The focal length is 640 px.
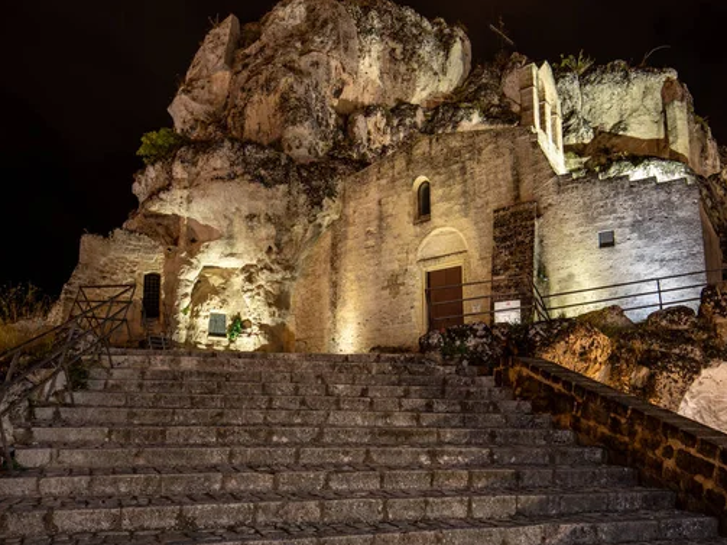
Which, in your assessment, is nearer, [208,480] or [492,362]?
[208,480]

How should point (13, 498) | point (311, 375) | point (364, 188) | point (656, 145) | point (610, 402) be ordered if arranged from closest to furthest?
point (13, 498)
point (610, 402)
point (311, 375)
point (364, 188)
point (656, 145)

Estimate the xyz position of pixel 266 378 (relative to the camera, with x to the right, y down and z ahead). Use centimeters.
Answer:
(-120, 131, 802)

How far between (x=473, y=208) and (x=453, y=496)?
12346 mm

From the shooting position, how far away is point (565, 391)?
7.24 meters

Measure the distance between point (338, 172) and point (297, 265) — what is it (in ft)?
10.2

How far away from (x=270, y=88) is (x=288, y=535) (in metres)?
18.3

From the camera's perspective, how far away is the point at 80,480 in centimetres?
490

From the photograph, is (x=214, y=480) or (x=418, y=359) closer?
(x=214, y=480)

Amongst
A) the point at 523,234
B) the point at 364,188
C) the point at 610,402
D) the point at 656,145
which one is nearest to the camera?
the point at 610,402

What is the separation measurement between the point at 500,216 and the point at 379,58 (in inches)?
459

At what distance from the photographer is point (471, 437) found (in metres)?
6.69

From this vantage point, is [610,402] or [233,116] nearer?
[610,402]

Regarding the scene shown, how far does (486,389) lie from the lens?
816 centimetres

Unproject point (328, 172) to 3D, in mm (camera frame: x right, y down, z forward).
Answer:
(-1051, -3032, 19596)

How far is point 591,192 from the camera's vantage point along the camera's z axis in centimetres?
1518

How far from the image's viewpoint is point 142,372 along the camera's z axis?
25.4 ft

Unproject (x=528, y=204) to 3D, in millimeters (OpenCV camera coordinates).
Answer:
(4089, -1686, 15858)

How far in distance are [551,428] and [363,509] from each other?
3004 millimetres

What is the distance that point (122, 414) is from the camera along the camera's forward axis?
6.38 m

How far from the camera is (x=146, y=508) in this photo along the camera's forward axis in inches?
177

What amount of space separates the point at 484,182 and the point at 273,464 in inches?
492

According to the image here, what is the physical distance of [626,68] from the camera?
25.2 meters
